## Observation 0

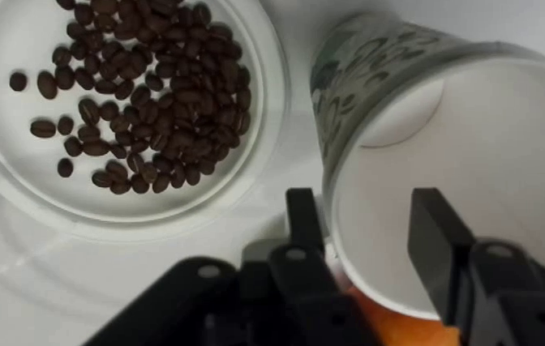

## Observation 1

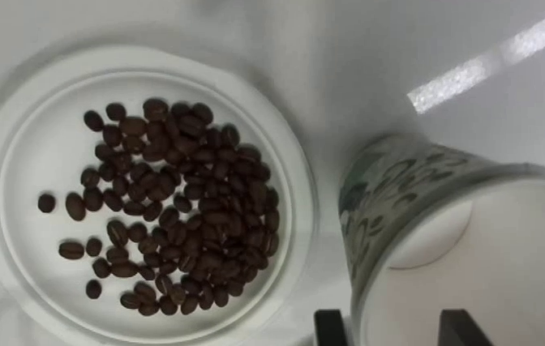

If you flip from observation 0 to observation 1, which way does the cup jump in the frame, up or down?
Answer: Down.
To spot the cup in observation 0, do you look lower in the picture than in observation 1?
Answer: No.
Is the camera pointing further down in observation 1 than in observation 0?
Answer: No.
